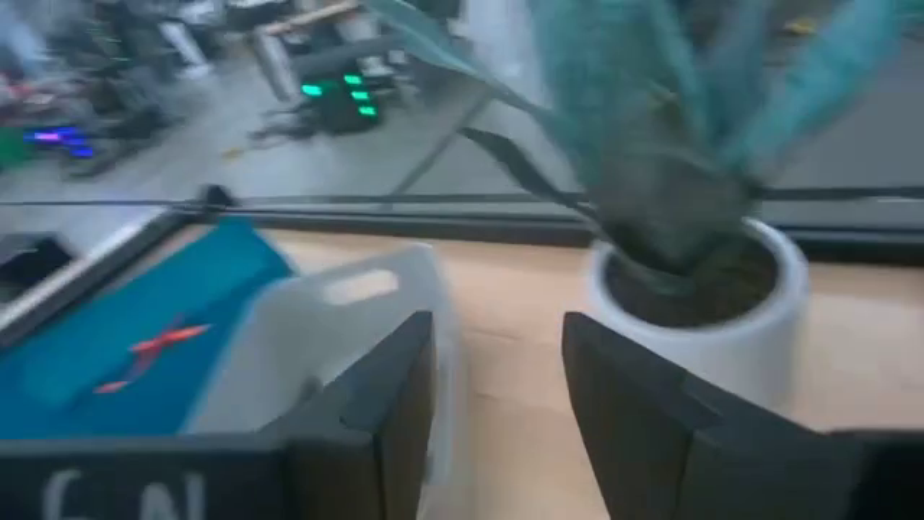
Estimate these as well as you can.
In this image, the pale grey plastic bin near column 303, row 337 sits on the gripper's left.
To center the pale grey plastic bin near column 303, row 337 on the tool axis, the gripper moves 0.129 m to the left and 0.124 m down.
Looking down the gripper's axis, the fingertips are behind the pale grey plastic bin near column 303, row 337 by 0.215 m.
